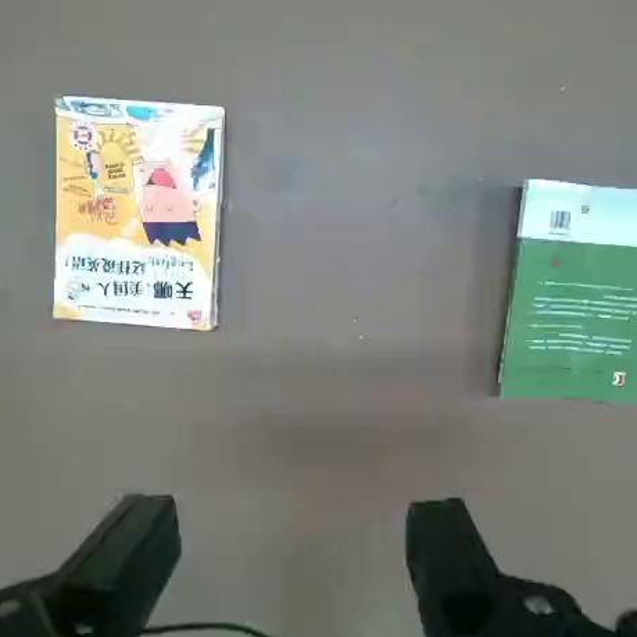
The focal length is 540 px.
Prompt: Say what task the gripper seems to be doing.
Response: Probably picking up or moving books

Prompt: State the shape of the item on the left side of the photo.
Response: Rectangular

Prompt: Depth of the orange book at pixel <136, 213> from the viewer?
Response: 22.8 inches

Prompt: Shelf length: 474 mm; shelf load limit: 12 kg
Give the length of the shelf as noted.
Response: 474 mm

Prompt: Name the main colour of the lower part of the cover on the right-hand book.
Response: Green

